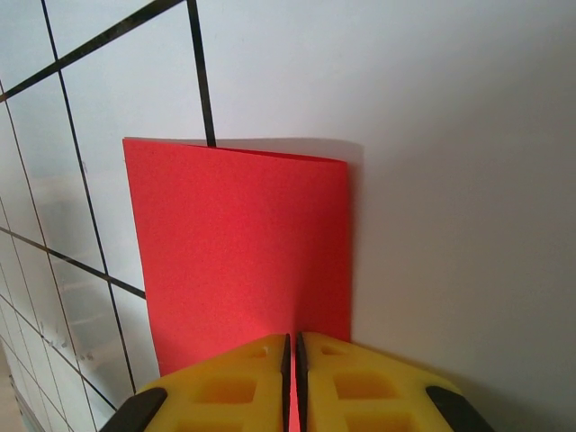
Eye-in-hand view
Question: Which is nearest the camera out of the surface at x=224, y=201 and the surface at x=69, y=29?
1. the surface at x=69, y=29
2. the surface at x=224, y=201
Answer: 2.

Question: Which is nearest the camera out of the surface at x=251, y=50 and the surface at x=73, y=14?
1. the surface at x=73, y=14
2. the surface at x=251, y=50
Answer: 2.

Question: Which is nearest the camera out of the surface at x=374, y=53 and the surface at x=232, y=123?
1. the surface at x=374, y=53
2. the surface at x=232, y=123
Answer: 1.

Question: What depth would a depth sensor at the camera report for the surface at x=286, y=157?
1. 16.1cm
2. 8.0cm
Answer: 2.

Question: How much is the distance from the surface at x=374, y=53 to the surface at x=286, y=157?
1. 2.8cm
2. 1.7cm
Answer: 1.

